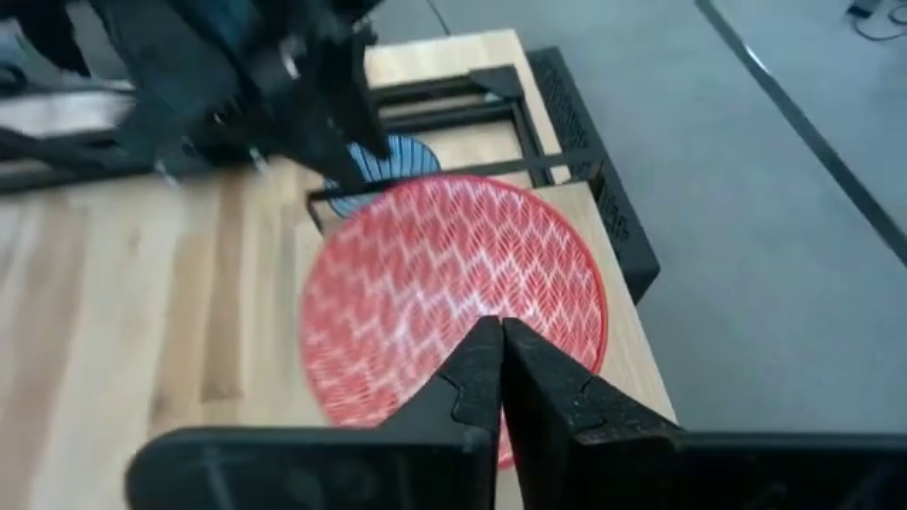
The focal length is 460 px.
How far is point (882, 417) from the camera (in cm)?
120.8
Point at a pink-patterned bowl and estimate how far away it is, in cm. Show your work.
Location: (454, 284)
Edge pixels: (302, 323), (591, 255)
Apparent span = sqrt((591 - 302)**2 + (323 - 255)**2) = 297 px
Physical span ~ 11.9 cm
Depth = focal length * physical span / apparent span = 460 * 11.9 / 297 = 18.4 cm
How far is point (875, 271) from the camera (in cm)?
142.7
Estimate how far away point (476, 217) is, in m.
0.200
